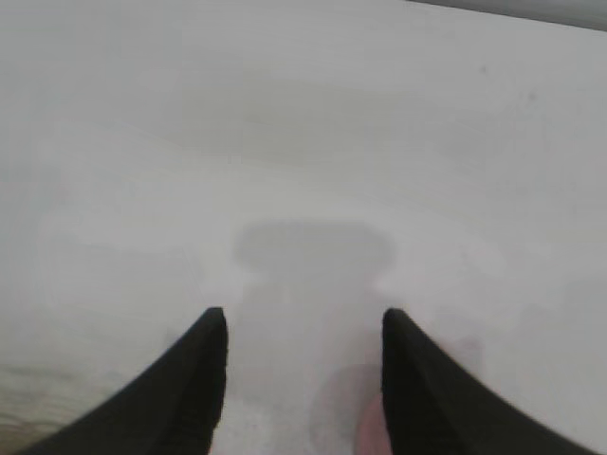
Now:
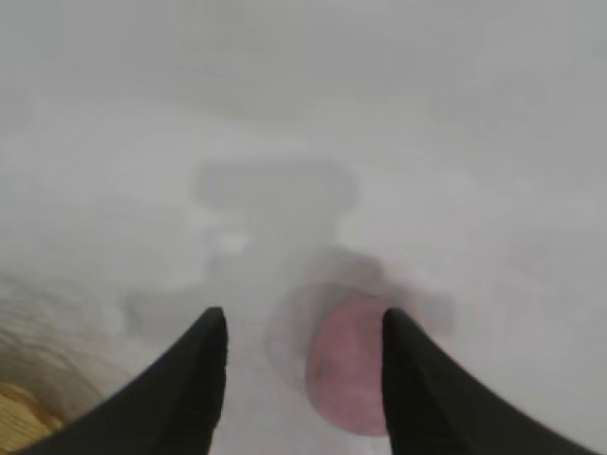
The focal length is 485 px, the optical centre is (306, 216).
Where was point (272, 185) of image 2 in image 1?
[319, 278]
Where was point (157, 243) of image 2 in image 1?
hidden
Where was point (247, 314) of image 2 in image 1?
[301, 406]
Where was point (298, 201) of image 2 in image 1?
[344, 292]
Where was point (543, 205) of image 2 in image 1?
[586, 283]
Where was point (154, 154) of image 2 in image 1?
[210, 255]
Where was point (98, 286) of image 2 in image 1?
hidden
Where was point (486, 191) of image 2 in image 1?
[526, 272]
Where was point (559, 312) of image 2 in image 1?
out of view
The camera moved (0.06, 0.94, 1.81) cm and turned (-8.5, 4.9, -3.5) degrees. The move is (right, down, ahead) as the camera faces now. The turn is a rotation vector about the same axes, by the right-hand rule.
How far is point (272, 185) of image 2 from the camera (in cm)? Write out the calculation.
In image 1: (319, 278)
Lens distortion: small
With the camera's turn undone = (319, 278) rotated by (8.5, -4.9, 3.5) degrees = (276, 205)
Disparity in y = 205 - 185 = 20 px
Pixels from centre = 205 - 216 = -11 px
Depth = (focal length * move down - pixels from centre * move ahead) / disparity = (485 * 0.94 - (-11) * 1.81) / 20 = (455.9 - (-19.91)) / 20 = 475.81 / 20 = 23.8 cm
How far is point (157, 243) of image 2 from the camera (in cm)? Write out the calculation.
In image 1: hidden, so can't triangulate
Depth ~ 23.7 cm
